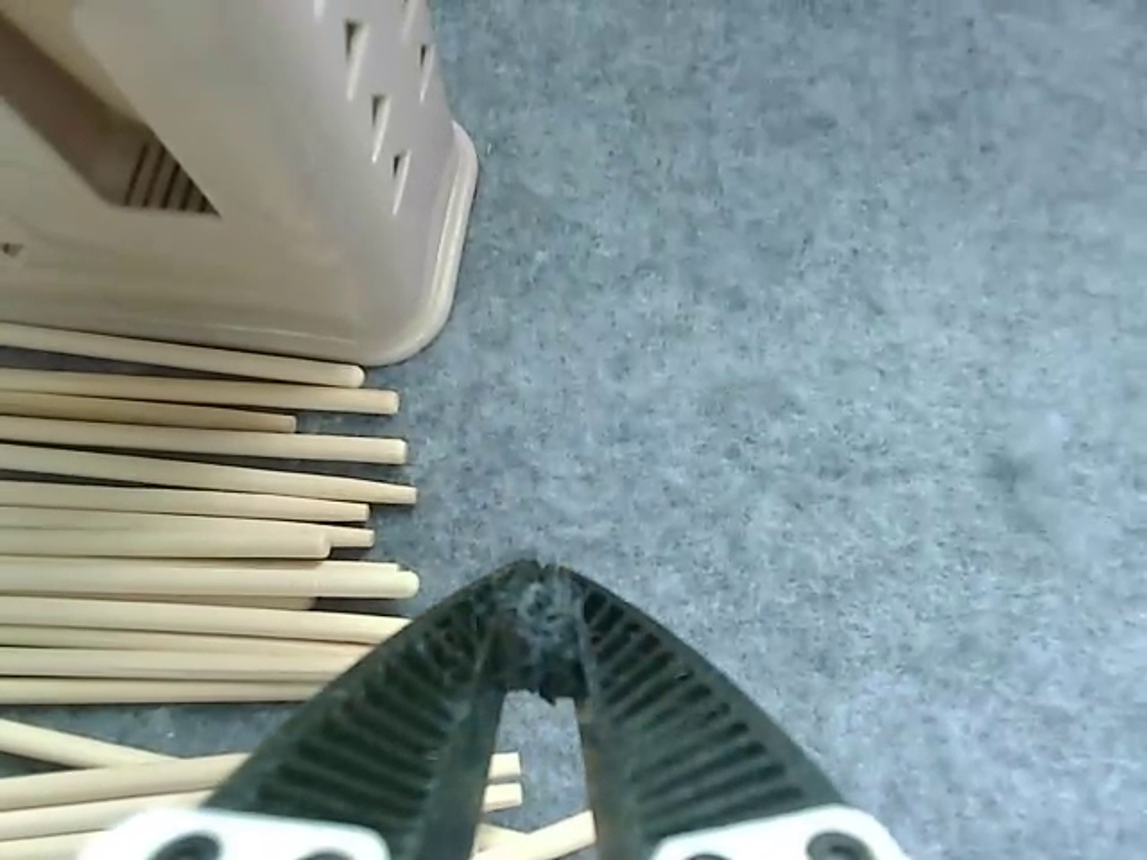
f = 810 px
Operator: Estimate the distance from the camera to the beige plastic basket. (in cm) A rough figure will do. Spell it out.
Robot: thirteen centimetres
